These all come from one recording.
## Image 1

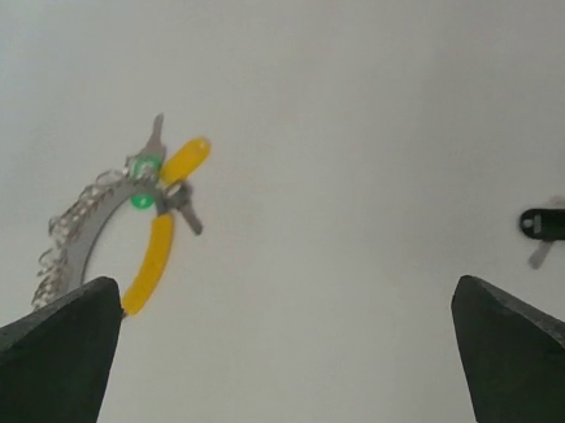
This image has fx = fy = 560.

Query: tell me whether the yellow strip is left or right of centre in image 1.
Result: left
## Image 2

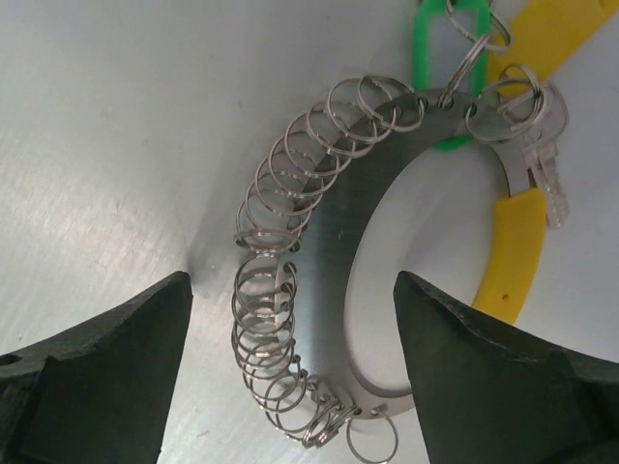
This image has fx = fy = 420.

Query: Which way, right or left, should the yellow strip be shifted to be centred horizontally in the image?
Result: left
